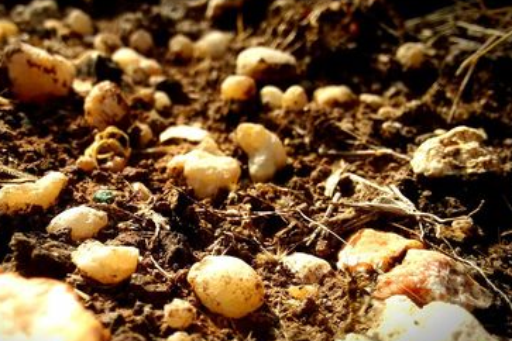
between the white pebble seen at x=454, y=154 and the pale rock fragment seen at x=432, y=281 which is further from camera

the white pebble

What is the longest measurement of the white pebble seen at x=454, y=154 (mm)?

about 21 millimetres

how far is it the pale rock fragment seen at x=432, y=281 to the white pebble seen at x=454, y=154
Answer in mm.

about 48 millimetres

